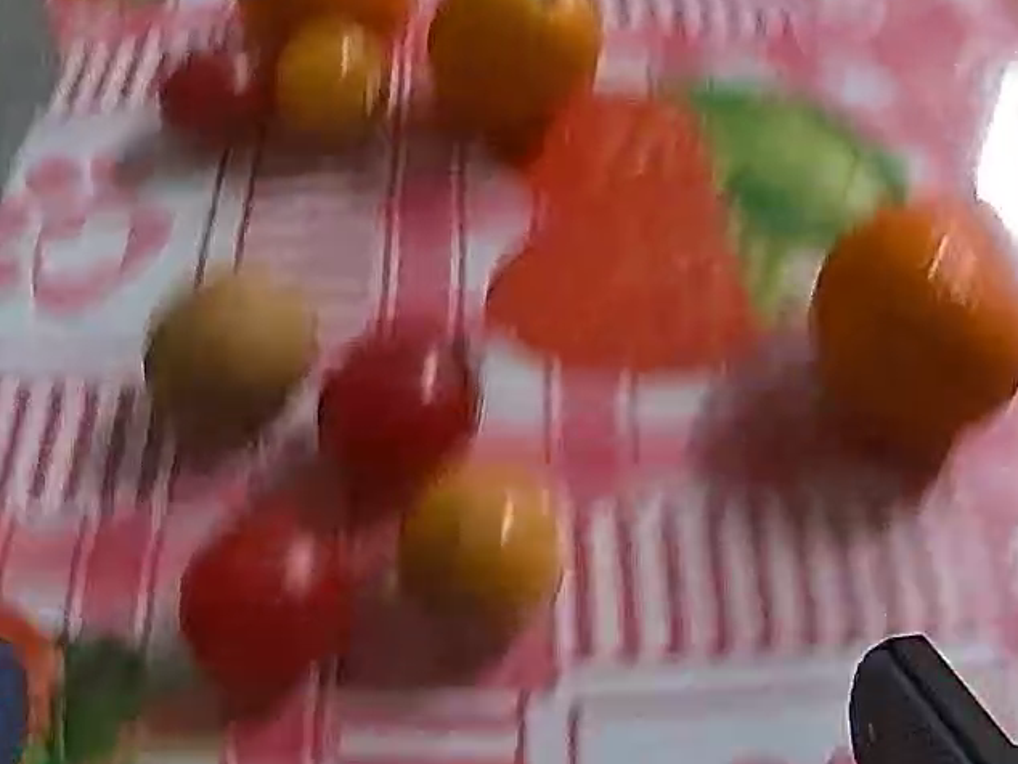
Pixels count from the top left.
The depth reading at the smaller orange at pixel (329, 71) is 18.5 cm.
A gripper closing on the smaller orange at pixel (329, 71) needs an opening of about 2.2 cm.
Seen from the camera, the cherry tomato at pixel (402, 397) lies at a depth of 14.2 cm.
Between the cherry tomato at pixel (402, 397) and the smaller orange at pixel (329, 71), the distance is 7.6 cm.
